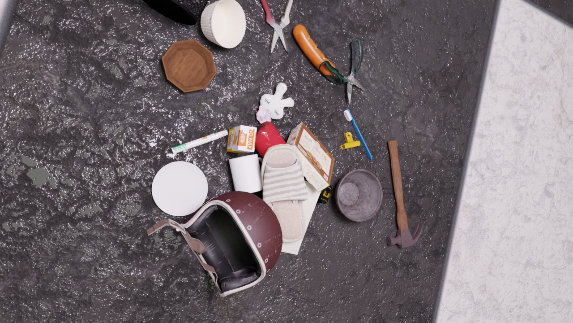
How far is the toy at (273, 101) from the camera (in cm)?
109.5
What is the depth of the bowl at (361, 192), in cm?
116.4
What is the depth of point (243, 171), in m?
1.023
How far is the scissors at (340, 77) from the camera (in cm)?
115.6
